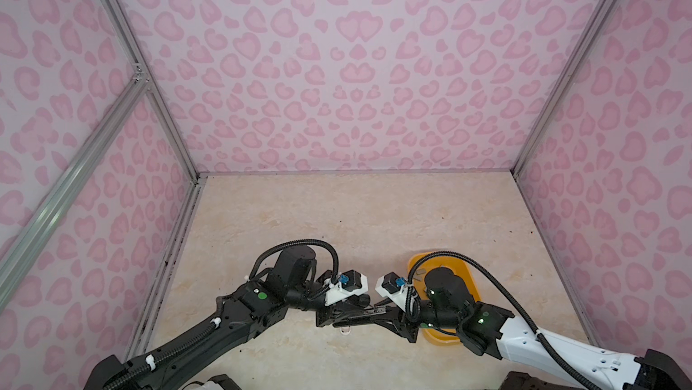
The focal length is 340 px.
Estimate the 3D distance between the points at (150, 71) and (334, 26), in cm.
52.9
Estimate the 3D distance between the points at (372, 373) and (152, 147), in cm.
89.0
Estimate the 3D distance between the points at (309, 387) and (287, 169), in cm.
73.7
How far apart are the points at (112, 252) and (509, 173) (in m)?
1.283
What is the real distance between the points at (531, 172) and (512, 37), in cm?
49.8
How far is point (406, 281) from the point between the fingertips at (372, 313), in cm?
15.4
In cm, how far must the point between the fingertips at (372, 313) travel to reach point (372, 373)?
16.1
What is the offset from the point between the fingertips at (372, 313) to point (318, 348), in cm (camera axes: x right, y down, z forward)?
-12.9, 11.1, 7.5
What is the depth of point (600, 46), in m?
0.877
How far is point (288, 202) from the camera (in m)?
1.155
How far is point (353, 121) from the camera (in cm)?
110.8
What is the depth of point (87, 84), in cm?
76.6
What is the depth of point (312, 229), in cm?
108.3
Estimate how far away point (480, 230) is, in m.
1.076
